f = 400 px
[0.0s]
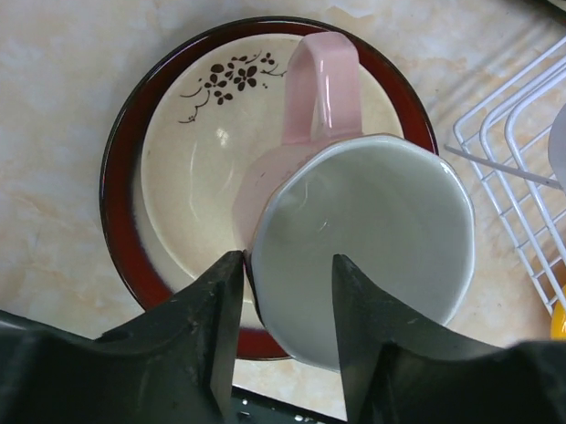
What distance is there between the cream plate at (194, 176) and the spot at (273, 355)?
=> Around 12.3cm.
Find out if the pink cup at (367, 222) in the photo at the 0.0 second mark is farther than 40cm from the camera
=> No.
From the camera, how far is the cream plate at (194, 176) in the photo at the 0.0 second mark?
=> Around 21.9cm.
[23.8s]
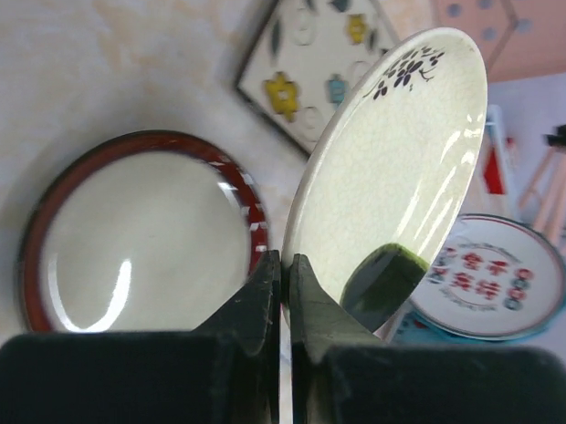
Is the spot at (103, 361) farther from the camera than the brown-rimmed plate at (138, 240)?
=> No.
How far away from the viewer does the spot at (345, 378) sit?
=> Around 3.3cm.
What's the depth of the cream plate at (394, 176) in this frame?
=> Around 19.2cm.
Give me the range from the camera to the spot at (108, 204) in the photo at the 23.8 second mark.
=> Around 27.6cm.
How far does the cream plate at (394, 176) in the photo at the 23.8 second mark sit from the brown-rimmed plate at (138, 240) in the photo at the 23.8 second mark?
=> Around 19.6cm.
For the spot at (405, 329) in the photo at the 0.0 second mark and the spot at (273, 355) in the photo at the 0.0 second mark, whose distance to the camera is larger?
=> The spot at (273, 355) in the photo at the 0.0 second mark.
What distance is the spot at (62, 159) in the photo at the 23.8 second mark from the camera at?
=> Around 26.5cm.
